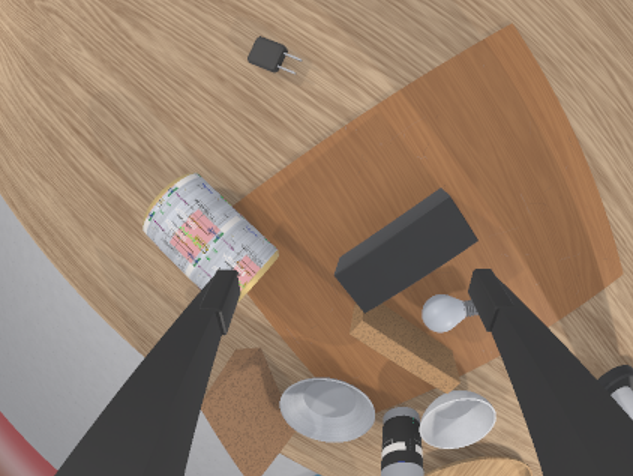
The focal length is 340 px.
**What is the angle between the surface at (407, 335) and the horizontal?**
90°

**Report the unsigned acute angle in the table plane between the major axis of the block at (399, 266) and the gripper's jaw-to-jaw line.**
38°

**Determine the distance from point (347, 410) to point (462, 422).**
14.1 centimetres

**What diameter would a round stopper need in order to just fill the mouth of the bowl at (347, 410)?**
10.3 centimetres

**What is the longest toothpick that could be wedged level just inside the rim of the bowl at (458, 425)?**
8.3 centimetres

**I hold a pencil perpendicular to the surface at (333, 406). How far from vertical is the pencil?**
0°

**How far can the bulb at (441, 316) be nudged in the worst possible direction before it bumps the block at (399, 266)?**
3.5 centimetres

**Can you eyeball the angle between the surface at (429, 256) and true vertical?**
90°

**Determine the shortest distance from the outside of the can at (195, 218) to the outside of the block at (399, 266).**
5.1 centimetres

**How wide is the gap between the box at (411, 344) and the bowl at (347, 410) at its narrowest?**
6.6 centimetres

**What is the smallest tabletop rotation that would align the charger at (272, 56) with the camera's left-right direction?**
25°

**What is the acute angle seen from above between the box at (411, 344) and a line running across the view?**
34°

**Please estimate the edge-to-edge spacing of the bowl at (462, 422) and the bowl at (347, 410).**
5.0 centimetres

